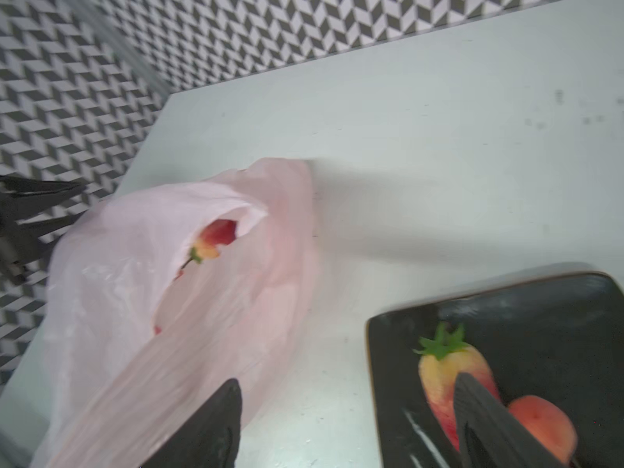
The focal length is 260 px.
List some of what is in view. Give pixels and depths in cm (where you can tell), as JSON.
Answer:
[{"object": "dark tray", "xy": [545, 316], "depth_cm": 19.9}, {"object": "blurred orange fruit", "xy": [541, 421], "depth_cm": 16.1}, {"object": "red-yellow fruit", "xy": [217, 236]}, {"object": "strawberry", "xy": [440, 372], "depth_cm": 18.5}]

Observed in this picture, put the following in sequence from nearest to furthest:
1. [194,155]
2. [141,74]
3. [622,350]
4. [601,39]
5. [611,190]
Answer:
[622,350] < [611,190] < [601,39] < [194,155] < [141,74]

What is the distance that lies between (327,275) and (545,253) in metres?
0.205

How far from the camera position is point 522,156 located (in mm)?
263

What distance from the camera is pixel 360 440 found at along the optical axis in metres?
0.223

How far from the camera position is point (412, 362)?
22.2cm

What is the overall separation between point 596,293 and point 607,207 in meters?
0.081

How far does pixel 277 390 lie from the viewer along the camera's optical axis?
269 mm

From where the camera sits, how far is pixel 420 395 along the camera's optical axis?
0.211 metres

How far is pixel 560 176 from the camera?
24.3cm

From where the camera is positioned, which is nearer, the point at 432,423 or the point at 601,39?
the point at 432,423

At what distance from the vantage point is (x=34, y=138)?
54.2cm

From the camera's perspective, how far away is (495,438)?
0.217 feet

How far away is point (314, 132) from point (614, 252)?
0.352m

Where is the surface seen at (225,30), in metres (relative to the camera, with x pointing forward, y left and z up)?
(0.521, 0.168, 0.372)

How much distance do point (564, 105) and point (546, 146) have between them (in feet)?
0.171

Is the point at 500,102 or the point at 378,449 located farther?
the point at 500,102

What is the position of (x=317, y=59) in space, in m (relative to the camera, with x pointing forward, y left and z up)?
(0.478, -0.011, 0.298)
